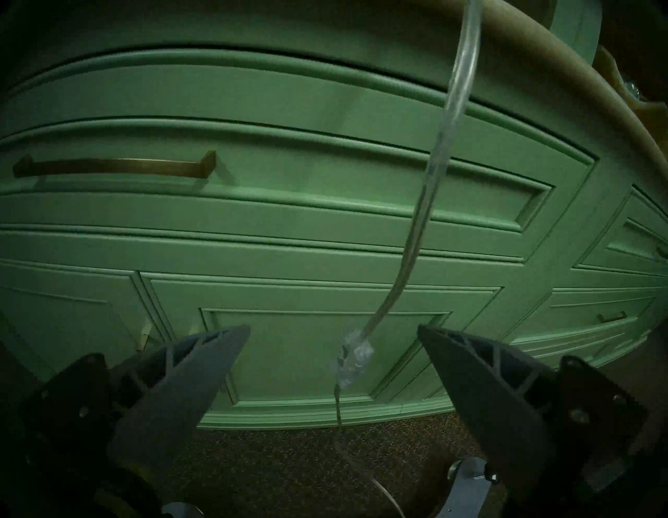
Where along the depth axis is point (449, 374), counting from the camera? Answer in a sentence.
From the viewpoint of this photo, point (449, 374) is 86 millimetres away.

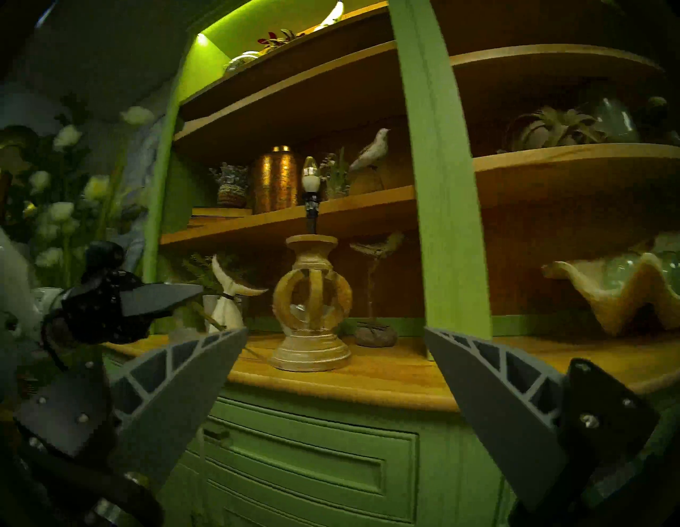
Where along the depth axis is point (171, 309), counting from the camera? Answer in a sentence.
From the viewpoint of this photo, point (171, 309) is 233 millimetres away.

